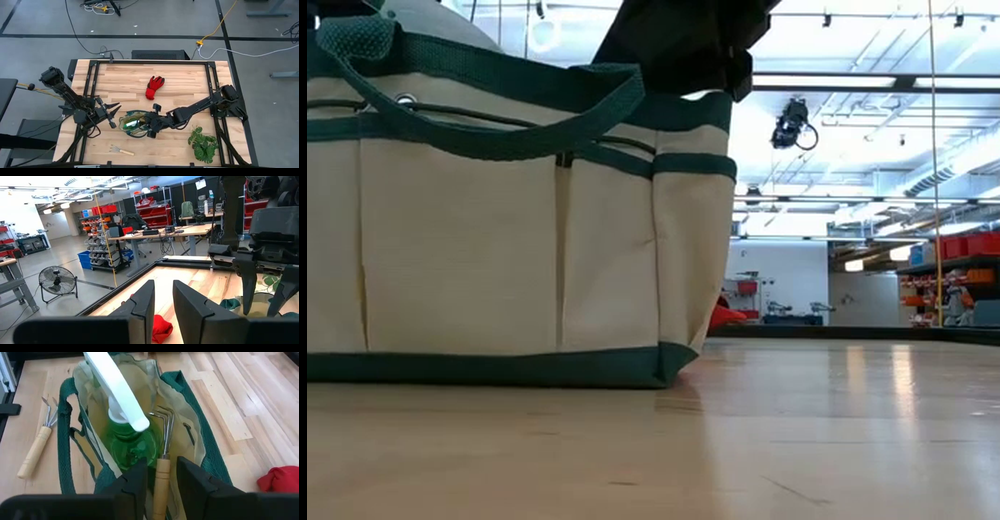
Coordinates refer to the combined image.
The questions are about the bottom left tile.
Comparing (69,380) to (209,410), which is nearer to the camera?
(69,380)

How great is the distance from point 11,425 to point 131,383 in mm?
267

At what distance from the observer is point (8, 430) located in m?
0.28

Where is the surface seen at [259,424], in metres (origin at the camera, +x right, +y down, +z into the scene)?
(0.234, -0.026, 0.316)

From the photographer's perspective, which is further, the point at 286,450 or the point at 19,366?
the point at 19,366

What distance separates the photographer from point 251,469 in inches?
10.49

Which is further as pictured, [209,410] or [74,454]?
[209,410]

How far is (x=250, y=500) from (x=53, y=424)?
33.3 centimetres

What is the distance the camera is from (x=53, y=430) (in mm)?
287

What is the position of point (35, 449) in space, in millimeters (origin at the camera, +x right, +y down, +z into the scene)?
(-190, 21, 253)

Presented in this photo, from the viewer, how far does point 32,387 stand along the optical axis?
13.29 inches

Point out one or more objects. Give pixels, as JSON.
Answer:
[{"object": "green spray bottle", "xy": [126, 445]}, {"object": "wooden-handled rake", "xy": [162, 474]}]

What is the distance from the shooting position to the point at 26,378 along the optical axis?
350mm

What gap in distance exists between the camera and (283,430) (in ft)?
1.02

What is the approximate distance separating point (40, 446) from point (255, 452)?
38.9 cm

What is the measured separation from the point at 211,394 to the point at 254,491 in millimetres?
217

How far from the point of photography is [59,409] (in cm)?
15.4

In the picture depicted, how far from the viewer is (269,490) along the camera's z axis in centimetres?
22.9
